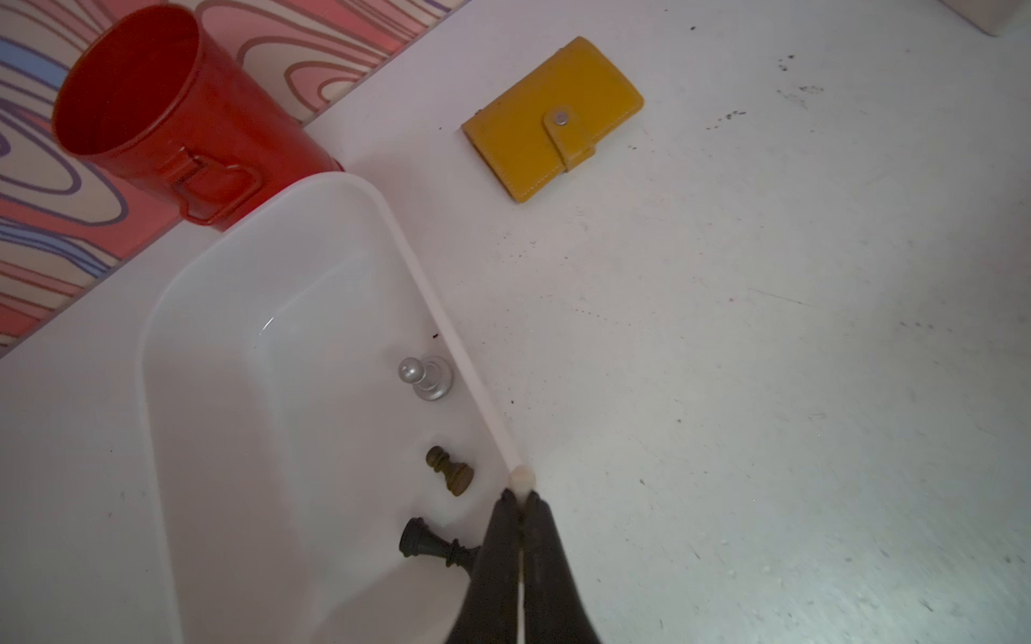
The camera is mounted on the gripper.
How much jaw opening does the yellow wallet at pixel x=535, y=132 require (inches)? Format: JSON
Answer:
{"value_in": 4.1}
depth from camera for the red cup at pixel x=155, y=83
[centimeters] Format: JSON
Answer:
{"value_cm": 21.9}
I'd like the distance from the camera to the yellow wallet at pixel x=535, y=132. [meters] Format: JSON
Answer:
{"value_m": 0.244}
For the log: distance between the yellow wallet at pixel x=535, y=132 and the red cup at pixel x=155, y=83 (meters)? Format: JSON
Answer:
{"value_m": 0.235}
